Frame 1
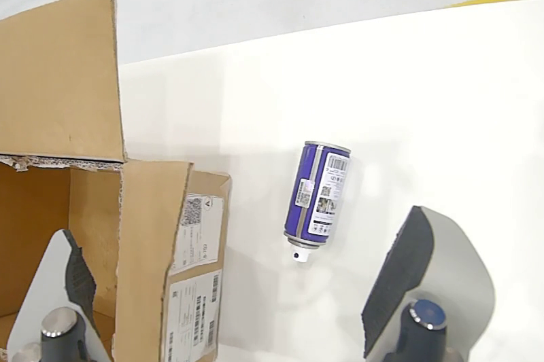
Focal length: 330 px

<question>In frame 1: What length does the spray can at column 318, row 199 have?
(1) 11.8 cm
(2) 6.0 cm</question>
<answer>1</answer>
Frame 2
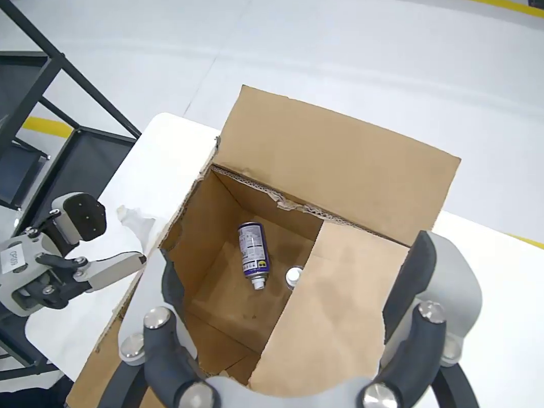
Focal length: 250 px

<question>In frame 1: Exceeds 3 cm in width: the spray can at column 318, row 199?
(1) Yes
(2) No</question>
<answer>1</answer>
